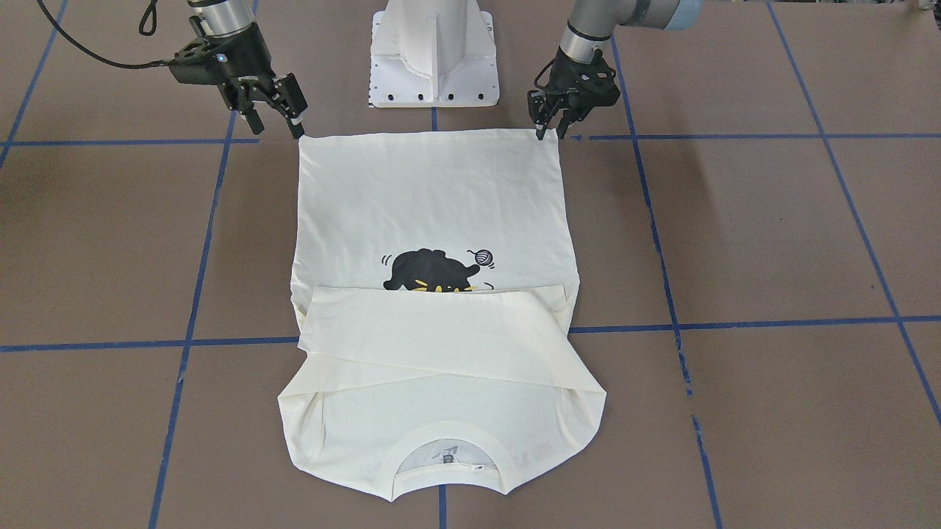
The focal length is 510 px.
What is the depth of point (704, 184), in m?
0.983
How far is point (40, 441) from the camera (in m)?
0.745
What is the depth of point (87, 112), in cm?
98.4
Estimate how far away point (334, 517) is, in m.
0.719
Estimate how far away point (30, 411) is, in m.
0.756
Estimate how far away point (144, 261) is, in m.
0.859
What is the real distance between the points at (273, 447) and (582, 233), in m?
0.618
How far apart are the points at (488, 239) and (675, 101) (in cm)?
52.4
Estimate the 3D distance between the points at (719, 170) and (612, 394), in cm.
51.8
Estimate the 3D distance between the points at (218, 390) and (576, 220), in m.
0.664
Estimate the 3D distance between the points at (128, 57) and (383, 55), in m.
0.525
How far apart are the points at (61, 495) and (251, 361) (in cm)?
30.0
